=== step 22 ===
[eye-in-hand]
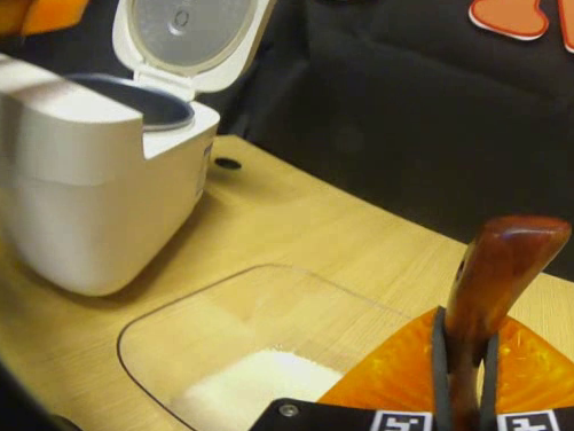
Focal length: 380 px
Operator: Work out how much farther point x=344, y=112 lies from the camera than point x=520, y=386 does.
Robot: ~570 mm
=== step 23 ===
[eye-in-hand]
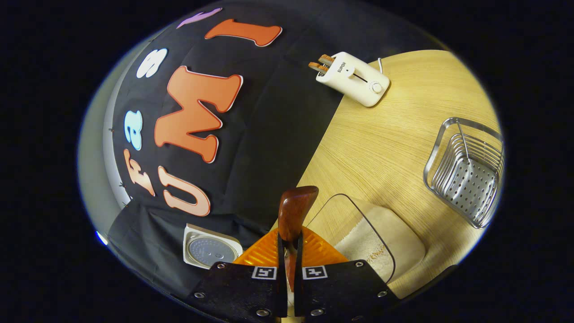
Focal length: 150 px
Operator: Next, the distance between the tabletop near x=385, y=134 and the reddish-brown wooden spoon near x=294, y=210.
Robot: ~304 mm
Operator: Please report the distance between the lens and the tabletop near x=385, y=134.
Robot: ~270 mm
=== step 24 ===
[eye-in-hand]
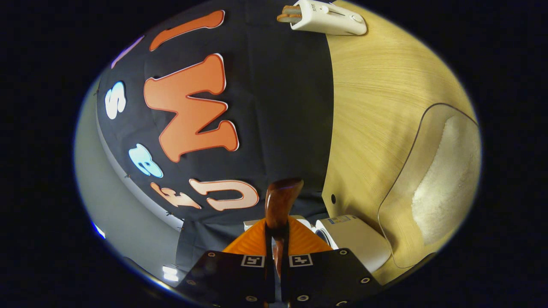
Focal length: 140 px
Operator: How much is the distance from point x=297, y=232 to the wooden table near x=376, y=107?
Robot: ~382 mm
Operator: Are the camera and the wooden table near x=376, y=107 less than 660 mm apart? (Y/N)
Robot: Y
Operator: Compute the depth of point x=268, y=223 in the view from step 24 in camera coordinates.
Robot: ~108 mm
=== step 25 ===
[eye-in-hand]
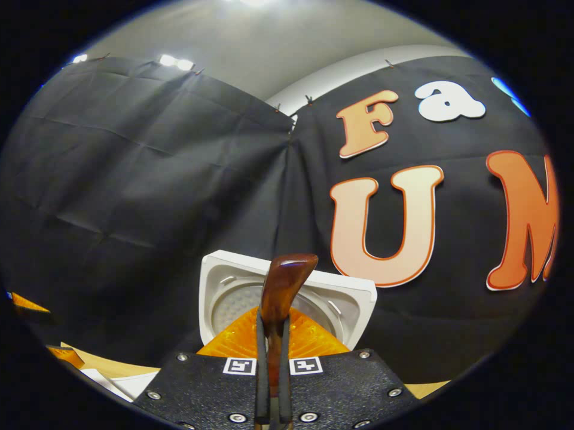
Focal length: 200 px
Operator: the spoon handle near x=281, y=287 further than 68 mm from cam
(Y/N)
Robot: Y
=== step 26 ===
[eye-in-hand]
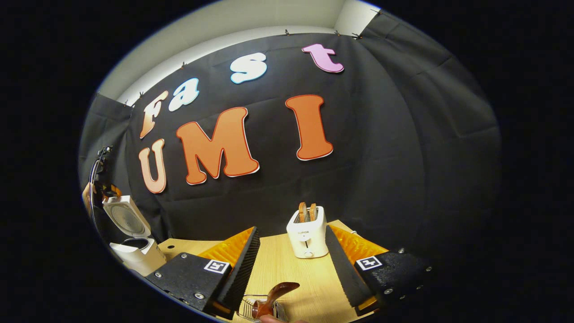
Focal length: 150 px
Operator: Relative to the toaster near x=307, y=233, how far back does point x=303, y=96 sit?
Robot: ~167 mm
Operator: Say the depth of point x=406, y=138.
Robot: ~428 mm
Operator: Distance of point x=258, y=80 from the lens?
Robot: ~545 mm
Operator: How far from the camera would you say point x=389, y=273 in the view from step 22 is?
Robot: ~493 mm
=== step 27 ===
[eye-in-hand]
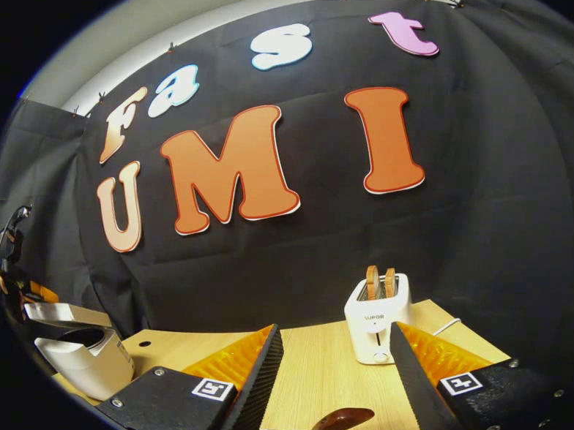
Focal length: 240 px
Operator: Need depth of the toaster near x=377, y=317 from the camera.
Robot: ~343 mm
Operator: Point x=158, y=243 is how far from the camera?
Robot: ~651 mm
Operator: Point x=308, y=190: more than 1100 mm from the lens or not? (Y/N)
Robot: N
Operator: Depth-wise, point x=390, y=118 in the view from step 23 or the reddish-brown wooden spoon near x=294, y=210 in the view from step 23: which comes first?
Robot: the reddish-brown wooden spoon near x=294, y=210 in the view from step 23
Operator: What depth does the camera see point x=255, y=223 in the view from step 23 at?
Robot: ~769 mm
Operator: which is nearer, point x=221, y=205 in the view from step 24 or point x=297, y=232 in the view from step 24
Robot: point x=297, y=232 in the view from step 24
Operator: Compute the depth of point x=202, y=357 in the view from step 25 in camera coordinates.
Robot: ~56 mm
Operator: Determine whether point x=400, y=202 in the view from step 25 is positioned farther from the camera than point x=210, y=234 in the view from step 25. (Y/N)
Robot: N
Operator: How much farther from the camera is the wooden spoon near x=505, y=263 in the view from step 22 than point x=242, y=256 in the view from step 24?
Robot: 24 mm
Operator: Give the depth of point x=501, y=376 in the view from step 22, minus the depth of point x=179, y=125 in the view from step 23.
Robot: -322 mm
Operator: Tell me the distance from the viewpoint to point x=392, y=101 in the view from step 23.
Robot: ~252 mm
